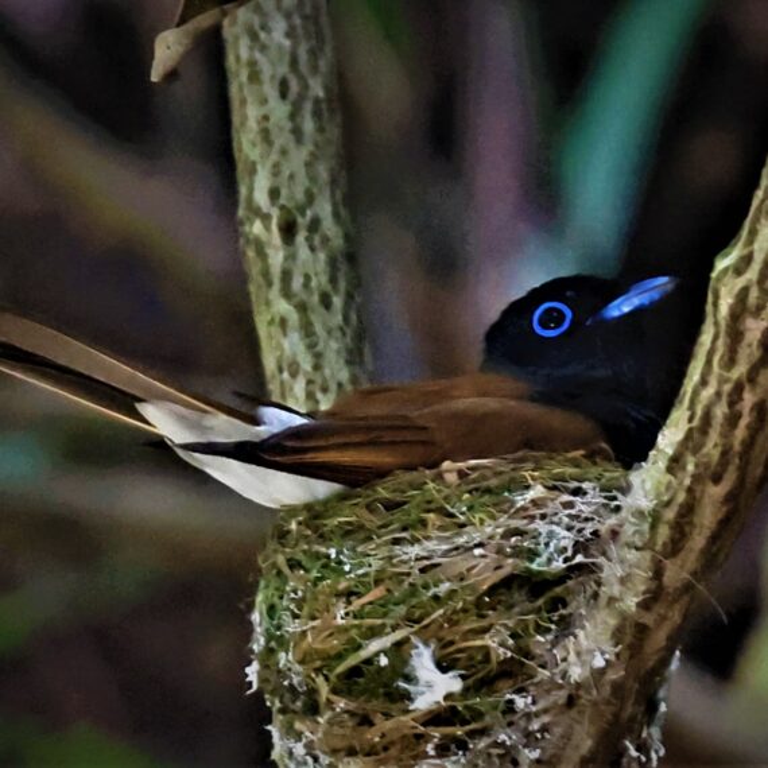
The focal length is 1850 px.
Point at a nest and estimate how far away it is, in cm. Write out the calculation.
Pixel: (441, 612)
Endpoints: (268, 698), (646, 512)
Span in pixels = √((646 − 268)² + (698 − 512)²) = 421 px
Actual span ≈ 8.5 cm
Depth = focal length × actual span ÷ span in pixels = 1850 × 8.5 ÷ 421 = 37.4 cm
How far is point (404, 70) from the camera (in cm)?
45.9
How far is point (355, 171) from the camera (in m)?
0.463
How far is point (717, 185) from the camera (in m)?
0.439
